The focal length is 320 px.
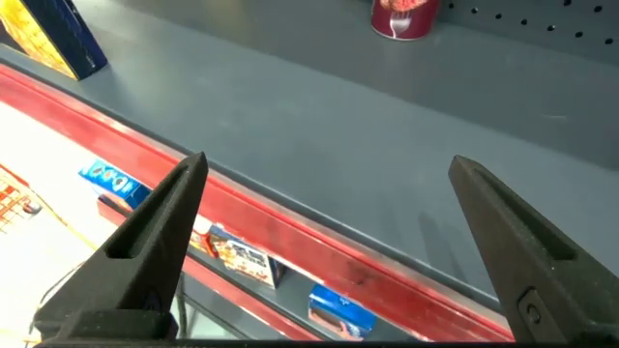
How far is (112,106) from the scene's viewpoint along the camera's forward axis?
225 mm

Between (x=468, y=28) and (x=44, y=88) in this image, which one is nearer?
(x=44, y=88)

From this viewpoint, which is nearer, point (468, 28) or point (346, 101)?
point (346, 101)

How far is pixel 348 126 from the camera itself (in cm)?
21.9

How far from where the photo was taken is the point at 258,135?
0.695 ft

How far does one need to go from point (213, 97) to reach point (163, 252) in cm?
16.8

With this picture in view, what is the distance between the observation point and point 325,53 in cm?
27.3

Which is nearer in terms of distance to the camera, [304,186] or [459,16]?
[304,186]

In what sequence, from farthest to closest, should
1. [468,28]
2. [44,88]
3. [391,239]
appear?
[468,28] → [44,88] → [391,239]

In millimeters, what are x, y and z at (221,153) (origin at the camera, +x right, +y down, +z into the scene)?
(-54, -13, 203)

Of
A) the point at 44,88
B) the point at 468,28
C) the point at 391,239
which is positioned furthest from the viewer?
the point at 468,28

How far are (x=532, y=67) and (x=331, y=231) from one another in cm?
26.6

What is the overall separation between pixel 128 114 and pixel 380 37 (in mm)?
229

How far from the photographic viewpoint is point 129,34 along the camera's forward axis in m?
0.28

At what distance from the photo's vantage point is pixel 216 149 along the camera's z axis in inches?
8.07

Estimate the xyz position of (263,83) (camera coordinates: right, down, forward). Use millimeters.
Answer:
(-33, -68, 240)

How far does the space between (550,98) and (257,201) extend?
259mm

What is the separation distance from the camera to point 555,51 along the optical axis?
0.32m

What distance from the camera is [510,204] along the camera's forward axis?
9.4cm

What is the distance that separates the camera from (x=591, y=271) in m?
0.07

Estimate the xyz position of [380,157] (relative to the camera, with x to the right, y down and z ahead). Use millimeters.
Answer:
(47, -10, 205)

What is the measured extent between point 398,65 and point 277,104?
0.12 m

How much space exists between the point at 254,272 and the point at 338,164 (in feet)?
1.20
